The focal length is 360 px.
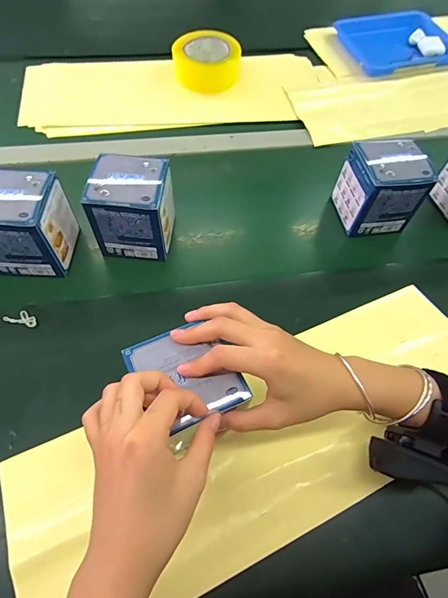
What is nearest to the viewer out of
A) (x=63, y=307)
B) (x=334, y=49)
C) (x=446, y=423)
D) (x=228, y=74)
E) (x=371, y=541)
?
(x=446, y=423)

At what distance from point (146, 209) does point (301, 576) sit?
0.371 metres

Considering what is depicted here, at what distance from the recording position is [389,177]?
0.412m

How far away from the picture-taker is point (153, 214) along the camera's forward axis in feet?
1.244

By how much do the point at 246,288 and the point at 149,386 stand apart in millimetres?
214

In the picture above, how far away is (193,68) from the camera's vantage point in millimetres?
618

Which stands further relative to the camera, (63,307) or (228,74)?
(228,74)

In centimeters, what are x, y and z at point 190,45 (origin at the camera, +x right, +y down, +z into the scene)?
(-6.0, -45.0, 63.0)

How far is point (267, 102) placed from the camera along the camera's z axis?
25.28 inches

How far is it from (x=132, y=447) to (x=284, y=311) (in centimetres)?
26.1

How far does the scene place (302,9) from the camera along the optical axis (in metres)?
1.128

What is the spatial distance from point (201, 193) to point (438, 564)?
1.738 feet

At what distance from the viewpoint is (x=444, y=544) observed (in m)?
0.313

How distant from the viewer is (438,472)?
1.011 ft

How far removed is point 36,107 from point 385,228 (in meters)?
0.586

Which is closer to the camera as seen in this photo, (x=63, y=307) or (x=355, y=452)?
(x=355, y=452)

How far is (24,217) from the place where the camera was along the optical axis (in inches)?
13.94

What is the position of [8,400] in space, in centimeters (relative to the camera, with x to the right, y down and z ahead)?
(-21.2, 10.0, 34.9)

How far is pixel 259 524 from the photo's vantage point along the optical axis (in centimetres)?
31.4

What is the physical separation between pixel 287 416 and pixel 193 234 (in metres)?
0.400

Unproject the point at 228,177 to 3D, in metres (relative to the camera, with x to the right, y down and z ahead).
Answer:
(0.006, -0.196, 0.572)

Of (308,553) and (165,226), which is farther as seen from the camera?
(165,226)

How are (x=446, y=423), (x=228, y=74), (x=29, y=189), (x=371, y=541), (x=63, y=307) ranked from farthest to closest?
(x=228, y=74)
(x=63, y=307)
(x=29, y=189)
(x=371, y=541)
(x=446, y=423)
